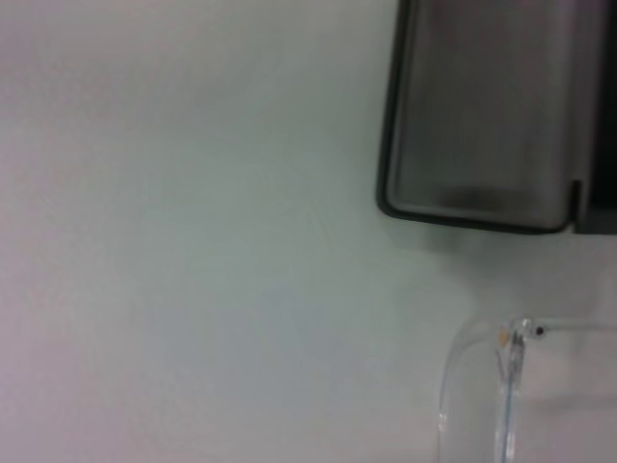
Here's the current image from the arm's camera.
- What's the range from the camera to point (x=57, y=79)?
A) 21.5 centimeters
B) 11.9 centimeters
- A)
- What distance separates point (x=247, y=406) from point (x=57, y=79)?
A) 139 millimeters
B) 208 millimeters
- A)
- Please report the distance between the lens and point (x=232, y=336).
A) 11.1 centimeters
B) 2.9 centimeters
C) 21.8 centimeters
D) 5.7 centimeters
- C)
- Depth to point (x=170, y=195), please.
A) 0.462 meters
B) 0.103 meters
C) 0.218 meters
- C)
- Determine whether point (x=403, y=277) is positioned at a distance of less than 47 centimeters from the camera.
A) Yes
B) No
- A)
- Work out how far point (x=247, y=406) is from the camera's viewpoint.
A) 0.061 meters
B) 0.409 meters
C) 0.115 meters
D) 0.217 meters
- D)
